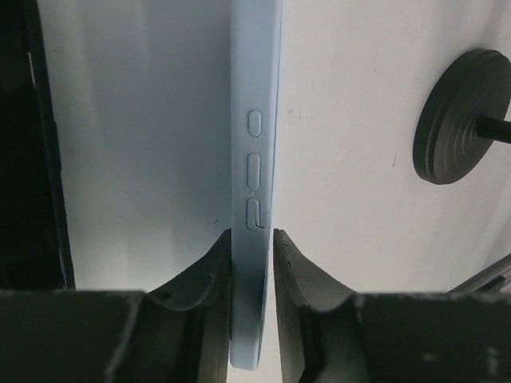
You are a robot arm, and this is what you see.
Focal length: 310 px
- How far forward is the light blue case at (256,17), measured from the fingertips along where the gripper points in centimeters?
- 0.9 cm
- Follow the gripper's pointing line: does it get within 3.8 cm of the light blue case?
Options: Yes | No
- No
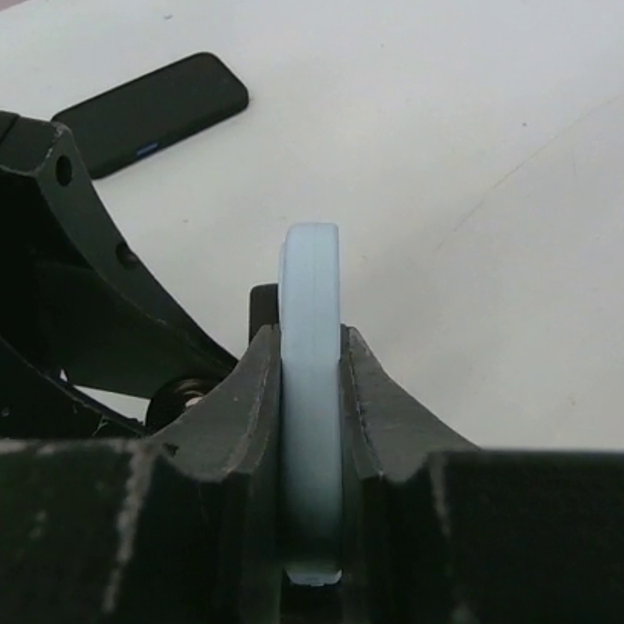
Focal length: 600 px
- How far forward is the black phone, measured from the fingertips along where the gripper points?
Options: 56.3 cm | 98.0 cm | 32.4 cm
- 32.4 cm
